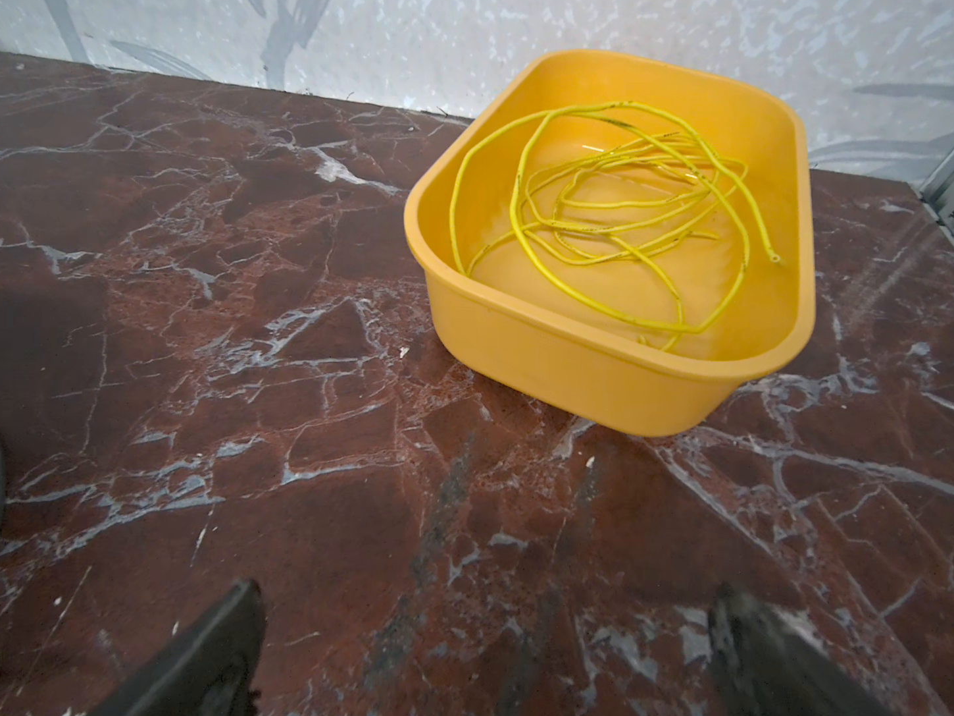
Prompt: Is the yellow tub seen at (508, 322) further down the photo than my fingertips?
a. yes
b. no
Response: b

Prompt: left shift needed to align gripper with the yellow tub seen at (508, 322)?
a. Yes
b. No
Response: b

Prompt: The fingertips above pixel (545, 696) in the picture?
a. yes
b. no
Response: a

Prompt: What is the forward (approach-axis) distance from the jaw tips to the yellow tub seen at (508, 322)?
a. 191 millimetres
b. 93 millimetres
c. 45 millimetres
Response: b

